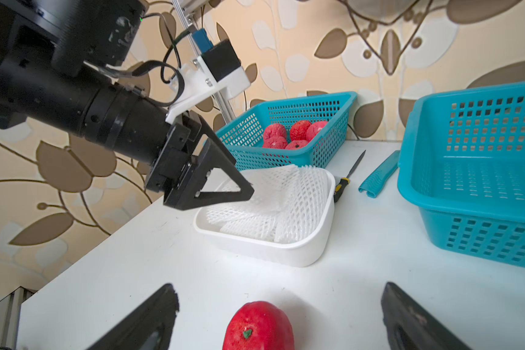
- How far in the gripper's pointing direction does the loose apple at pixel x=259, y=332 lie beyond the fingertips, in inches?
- about 2.0 inches
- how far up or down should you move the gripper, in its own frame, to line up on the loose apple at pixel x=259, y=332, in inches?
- down: 4.8 inches
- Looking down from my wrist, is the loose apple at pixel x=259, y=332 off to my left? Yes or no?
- yes
